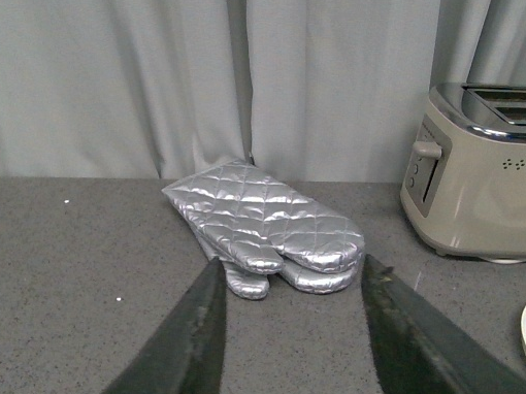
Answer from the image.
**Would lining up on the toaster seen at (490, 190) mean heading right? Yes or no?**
Yes

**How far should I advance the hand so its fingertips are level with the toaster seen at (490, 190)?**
0.32 m

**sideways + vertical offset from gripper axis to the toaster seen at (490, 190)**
Right 0.26 m, down 0.16 m

